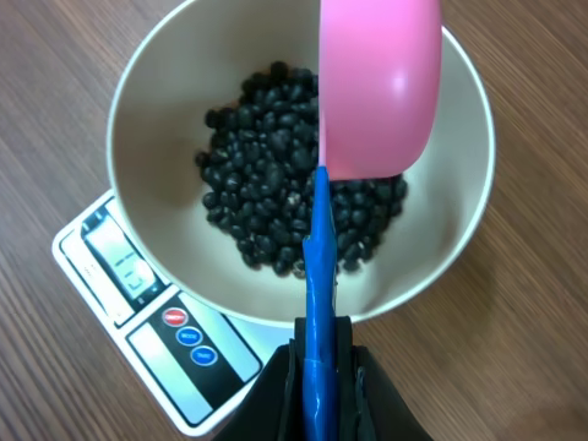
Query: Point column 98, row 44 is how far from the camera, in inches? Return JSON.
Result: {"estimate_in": 12.0}
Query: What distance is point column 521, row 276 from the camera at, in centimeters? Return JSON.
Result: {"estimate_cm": 25.3}
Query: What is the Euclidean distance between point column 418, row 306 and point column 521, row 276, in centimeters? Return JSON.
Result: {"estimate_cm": 7.3}
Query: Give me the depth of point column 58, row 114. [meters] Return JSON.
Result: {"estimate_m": 0.295}
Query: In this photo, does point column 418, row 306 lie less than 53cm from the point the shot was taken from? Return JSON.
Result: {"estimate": true}
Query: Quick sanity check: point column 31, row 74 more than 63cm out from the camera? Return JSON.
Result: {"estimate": false}
